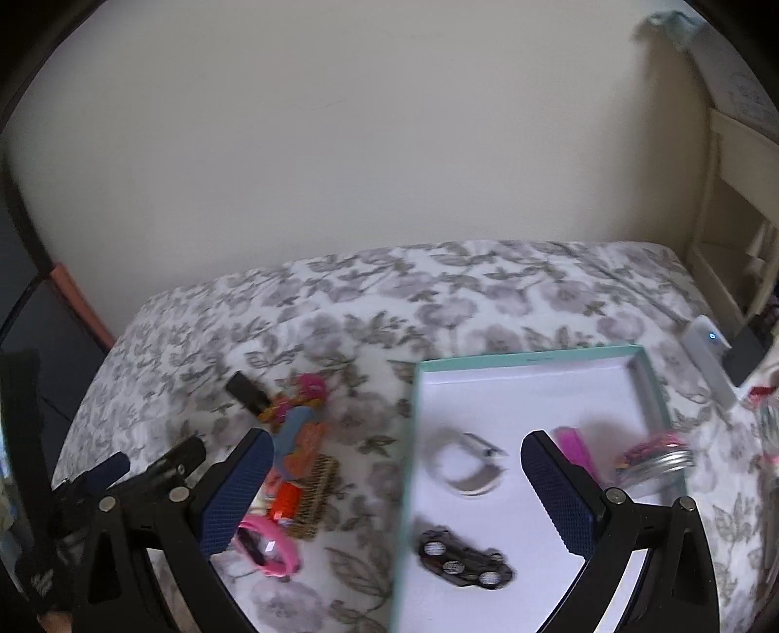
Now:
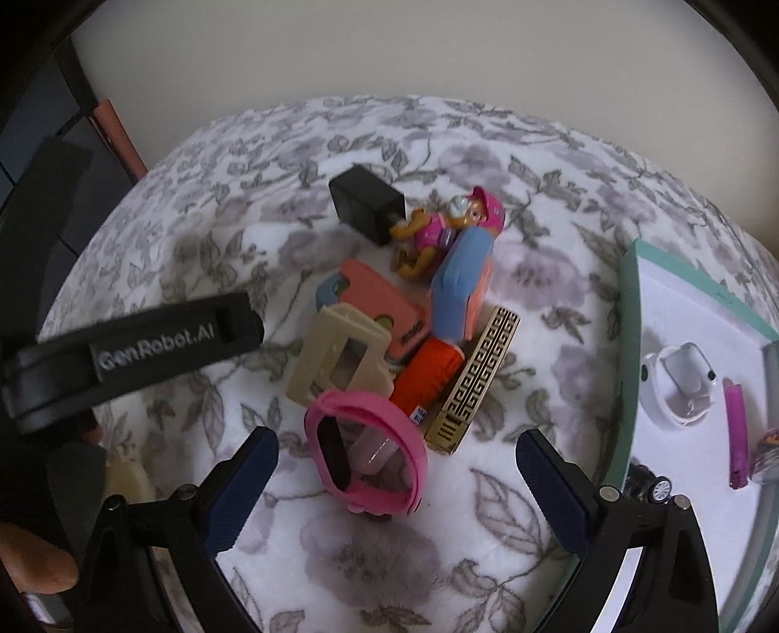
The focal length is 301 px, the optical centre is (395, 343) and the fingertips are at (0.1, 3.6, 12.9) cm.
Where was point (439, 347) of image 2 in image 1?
[287, 486]
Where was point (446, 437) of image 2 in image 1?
[305, 532]
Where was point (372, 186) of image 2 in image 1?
[245, 389]
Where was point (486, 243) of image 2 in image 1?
[299, 419]
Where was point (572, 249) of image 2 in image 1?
[384, 385]
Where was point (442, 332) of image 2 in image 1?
[285, 478]
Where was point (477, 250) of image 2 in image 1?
[289, 428]
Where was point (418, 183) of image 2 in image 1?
[283, 364]
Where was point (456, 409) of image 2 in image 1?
[304, 518]
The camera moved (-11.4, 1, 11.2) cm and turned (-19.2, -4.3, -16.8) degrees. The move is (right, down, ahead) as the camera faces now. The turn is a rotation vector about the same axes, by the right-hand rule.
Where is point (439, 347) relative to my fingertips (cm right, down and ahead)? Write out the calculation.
Match in image 1: (287, 486)
Lens distortion: too large to triangulate
Depth by eye ≈ 14.0 cm
Right of the camera = (x - centre x) · depth / focal length = (439 - 395) · 14.0 / 301 = 2.0 cm
Down from the camera = (y - centre y) · depth / focal length = (347 - 343) · 14.0 / 301 = 0.2 cm
From the fingertips = (right, down, depth) - fingertips = (2.0, 0.2, 14.0) - (0.1, 3.6, 12.9) = (1.9, -3.4, 1.1) cm
Between the fingers? no
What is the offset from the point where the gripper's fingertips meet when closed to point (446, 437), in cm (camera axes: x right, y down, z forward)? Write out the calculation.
Match in image 1: (305, 532)
Lens distortion: too large to triangulate
Depth by eye ≈ 12.8 cm
Right of the camera ≈ 2.3 cm
Down from the camera ≈ 4.2 cm
From the fingertips = (right, down, depth) - fingertips = (2.3, 4.2, 12.8) - (0.1, 3.6, 12.9) = (2.2, 0.6, -0.1) cm
Between the fingers? maybe
